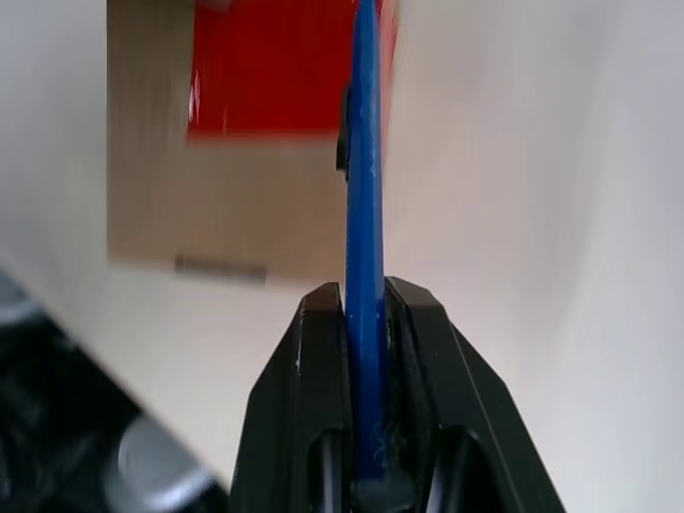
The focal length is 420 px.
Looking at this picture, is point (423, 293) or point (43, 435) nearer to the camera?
point (423, 293)

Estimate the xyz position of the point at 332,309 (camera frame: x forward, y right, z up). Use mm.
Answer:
(75, 0, -9)

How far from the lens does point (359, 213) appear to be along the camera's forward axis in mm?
79

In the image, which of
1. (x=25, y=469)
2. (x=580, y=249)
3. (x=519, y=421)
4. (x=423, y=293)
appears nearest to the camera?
(x=519, y=421)

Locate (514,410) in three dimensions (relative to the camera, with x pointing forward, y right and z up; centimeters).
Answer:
(6.0, 2.6, -2.2)

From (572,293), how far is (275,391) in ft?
0.50

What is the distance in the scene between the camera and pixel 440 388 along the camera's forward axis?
0.198ft

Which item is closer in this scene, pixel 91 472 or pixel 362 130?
pixel 362 130

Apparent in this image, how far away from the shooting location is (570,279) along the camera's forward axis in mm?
171

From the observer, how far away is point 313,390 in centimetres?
6.0

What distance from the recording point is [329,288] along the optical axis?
83 mm

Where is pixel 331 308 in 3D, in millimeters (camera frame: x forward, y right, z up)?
(75, -1, -9)

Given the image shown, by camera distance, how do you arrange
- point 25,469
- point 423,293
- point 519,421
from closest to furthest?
point 519,421 → point 423,293 → point 25,469

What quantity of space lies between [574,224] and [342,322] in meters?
0.14

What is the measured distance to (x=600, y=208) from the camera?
163mm

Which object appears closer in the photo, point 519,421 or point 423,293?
point 519,421

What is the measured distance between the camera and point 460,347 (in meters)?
0.07

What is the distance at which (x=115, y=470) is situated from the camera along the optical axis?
341mm

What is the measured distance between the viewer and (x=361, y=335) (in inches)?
2.71

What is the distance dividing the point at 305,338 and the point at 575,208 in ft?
0.47

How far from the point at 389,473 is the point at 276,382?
0.072ft

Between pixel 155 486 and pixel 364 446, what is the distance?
349 millimetres

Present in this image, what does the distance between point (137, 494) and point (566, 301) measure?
34.7 centimetres
